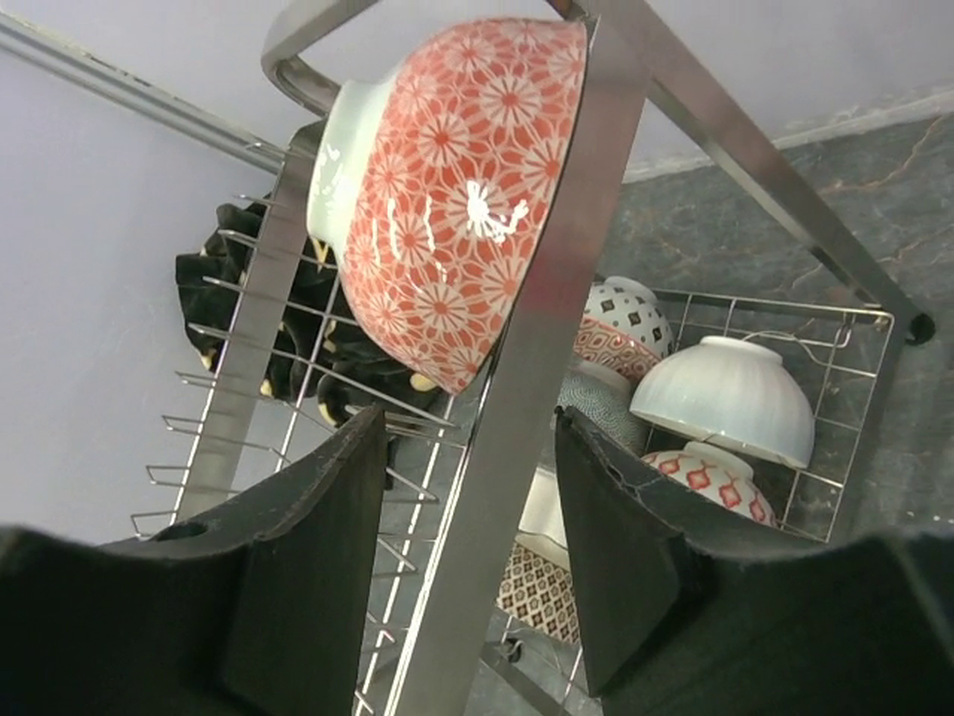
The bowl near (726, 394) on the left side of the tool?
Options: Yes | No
No
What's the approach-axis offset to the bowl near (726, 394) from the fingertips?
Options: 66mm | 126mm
126mm
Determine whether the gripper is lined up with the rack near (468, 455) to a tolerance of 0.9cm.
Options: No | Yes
No
